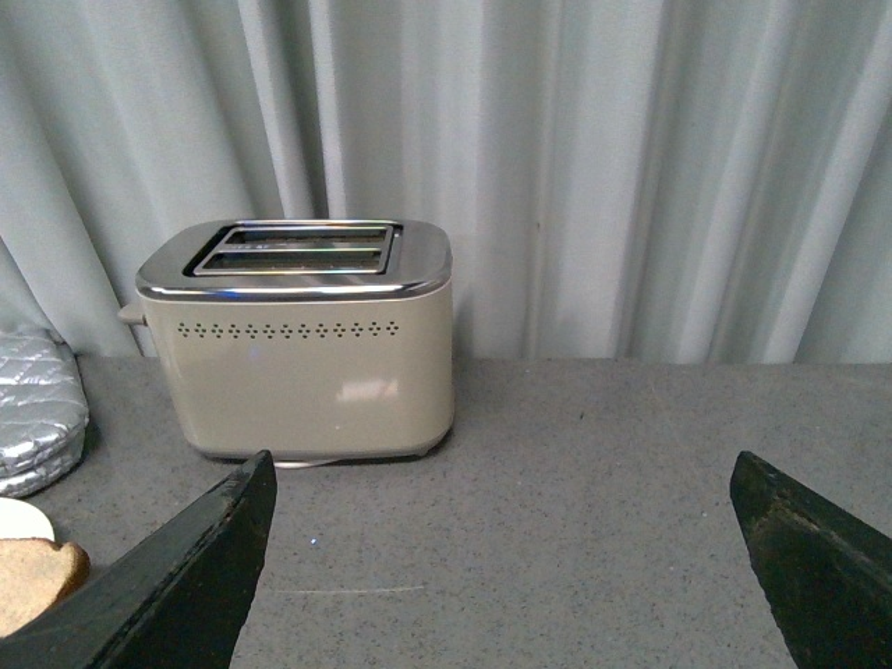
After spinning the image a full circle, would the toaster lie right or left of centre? left
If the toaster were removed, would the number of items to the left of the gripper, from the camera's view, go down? yes
